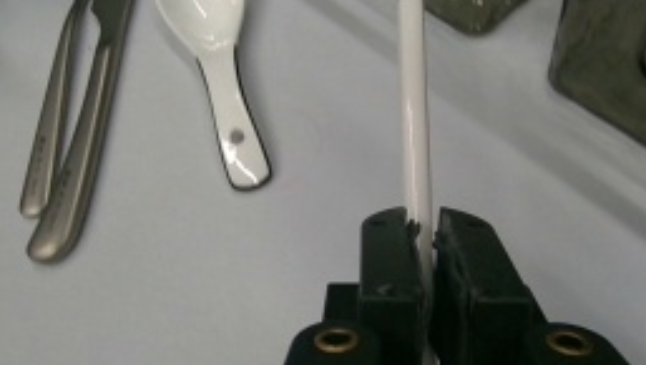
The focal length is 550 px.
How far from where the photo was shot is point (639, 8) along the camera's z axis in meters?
0.16

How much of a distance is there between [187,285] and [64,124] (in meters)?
0.11

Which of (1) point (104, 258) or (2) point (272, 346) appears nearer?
(2) point (272, 346)

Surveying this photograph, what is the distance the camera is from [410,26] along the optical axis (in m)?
0.12

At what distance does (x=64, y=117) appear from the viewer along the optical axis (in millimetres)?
261

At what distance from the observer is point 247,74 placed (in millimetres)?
252

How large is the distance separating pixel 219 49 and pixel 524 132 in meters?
0.14

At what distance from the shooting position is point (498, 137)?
8.13 inches

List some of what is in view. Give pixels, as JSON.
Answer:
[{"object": "chopstick", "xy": [413, 99]}]

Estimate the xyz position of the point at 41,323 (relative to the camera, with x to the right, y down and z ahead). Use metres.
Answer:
(-0.105, 0.053, 0.210)

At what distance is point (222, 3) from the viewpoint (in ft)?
0.88

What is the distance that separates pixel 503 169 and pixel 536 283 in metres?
0.04

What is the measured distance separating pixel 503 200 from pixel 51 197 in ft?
0.60

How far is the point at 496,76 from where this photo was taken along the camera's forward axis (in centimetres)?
22.1

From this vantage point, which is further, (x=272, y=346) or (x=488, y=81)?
(x=488, y=81)

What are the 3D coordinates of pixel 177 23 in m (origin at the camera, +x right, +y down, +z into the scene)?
(-0.067, -0.073, 0.264)

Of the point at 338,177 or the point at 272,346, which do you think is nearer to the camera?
the point at 272,346

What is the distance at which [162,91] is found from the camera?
0.845 ft
